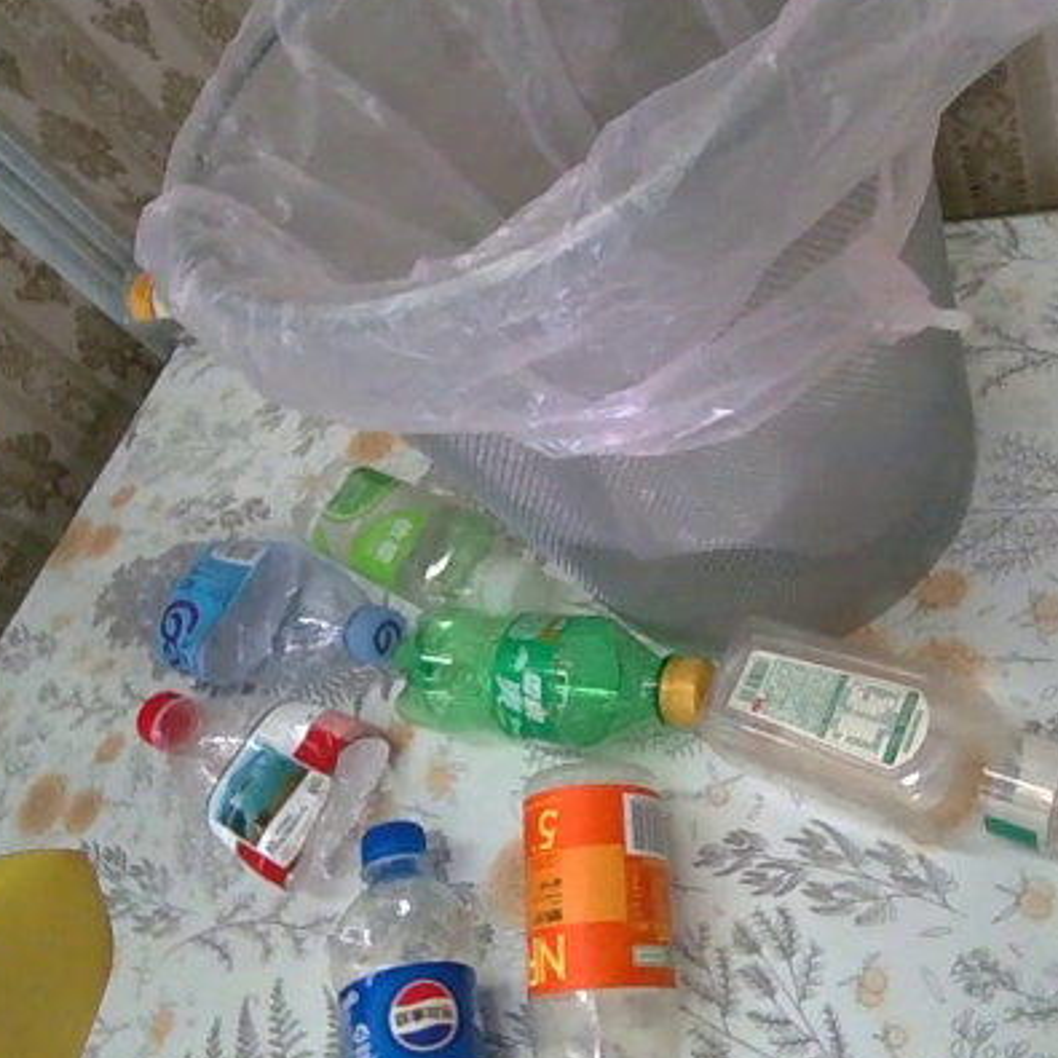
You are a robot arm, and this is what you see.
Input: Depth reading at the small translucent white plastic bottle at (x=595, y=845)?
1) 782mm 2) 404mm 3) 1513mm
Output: 2
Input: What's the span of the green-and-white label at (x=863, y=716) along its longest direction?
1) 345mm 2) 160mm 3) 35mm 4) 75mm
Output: 4
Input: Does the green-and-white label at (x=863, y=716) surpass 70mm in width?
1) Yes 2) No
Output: 2
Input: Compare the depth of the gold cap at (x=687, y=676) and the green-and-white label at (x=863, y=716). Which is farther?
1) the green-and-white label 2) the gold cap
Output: 2
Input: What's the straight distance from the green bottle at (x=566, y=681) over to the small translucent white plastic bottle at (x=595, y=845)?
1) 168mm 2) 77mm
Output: 2
